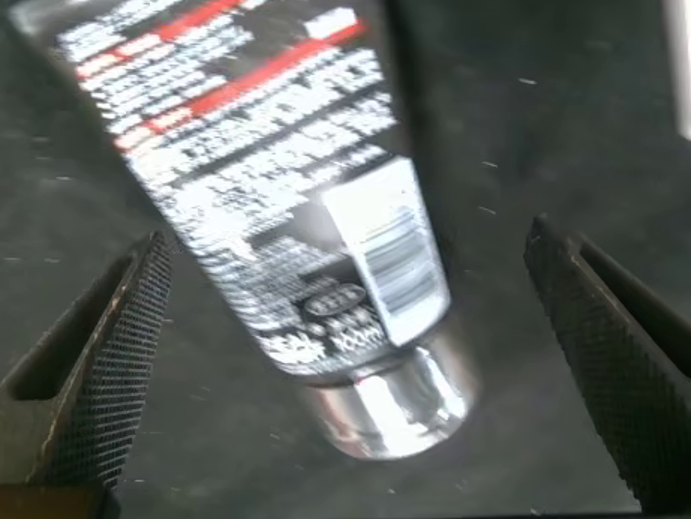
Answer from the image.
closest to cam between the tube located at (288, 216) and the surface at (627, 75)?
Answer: The tube located at (288, 216).
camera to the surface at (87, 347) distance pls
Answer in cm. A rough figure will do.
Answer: 8 cm.
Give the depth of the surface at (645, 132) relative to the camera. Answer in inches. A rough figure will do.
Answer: 5 in.
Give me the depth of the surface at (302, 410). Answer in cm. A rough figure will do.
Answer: 18 cm.
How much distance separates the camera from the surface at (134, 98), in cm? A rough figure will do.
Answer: 10 cm.
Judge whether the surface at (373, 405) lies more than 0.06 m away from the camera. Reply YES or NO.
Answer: YES.
